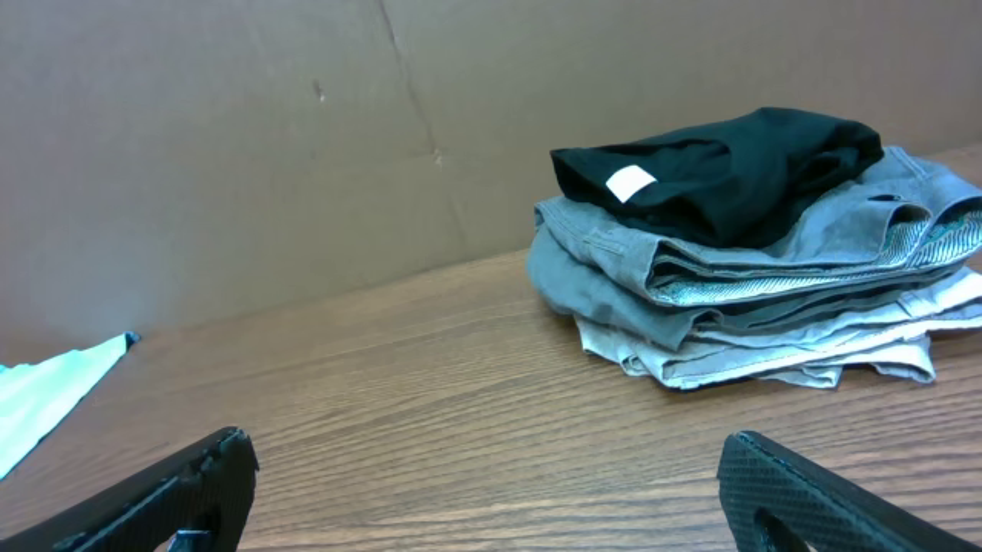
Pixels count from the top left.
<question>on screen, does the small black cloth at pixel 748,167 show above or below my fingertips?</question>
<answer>above</answer>
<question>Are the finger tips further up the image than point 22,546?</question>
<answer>yes</answer>
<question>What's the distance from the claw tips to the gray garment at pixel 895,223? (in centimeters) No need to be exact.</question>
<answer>32 cm</answer>
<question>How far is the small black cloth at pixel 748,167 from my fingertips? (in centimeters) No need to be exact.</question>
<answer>33 cm</answer>
